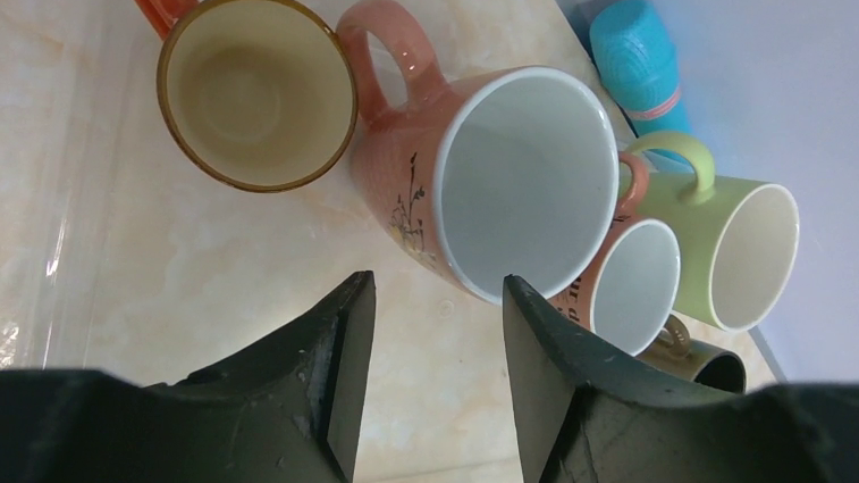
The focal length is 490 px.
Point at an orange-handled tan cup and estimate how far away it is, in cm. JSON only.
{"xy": [255, 88], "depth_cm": 20.5}
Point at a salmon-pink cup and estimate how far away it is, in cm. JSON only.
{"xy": [514, 178], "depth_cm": 21.2}
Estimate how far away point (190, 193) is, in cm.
20.4
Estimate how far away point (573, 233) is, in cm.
19.1
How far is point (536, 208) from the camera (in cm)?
20.4
